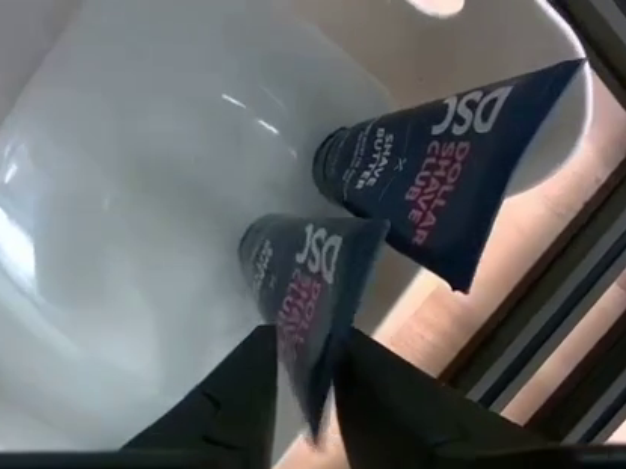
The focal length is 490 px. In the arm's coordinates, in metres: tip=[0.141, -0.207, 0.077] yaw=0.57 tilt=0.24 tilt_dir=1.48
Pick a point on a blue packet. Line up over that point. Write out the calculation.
Blue packet: pixel (415, 168)
Where the gripper would land: (313, 350)
Error right in the picture ≈ 0.029 m
Error up in the picture ≈ 0.040 m
Picture right, in the arm's axes = (cos(yaw), sin(yaw)) = (cos(0.57), sin(0.57)) = (0.842, 0.540)
Picture up, in the arm's axes = (-sin(yaw), cos(yaw)) = (-0.540, 0.842)
Move = error right · picture right + error up · picture up = 0.029 · (0.842, 0.540) + 0.040 · (-0.540, 0.842) = (0.003, 0.049) m
Target = tip + move = (0.141, -0.207) + (0.003, 0.049) = (0.144, -0.158) m
Length of the move = √(0.003² + 0.049²) = 0.049 m
Lined up to begin with (within 0.02 m)? 0.049 ≥ 0.02, so no
